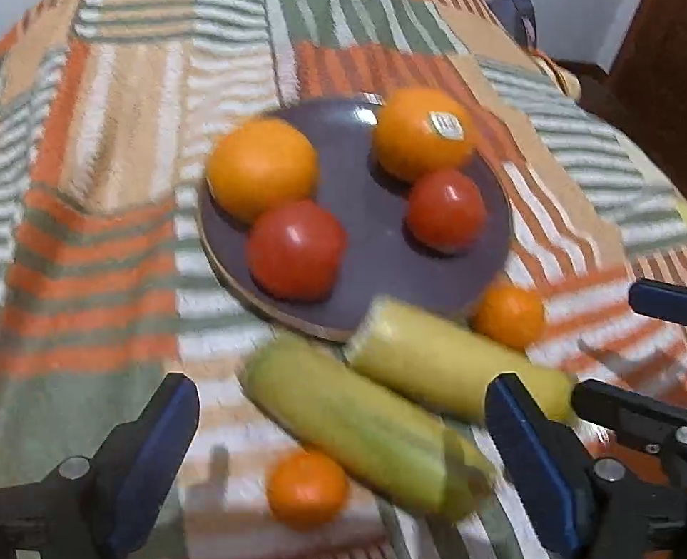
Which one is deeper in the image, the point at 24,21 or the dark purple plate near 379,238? Looks like the point at 24,21.
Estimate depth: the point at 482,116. About 34.9 cm from the camera.
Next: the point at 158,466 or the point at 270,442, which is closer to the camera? Closer: the point at 158,466
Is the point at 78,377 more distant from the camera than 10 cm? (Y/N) Y
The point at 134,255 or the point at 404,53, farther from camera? The point at 404,53 sits farther back.
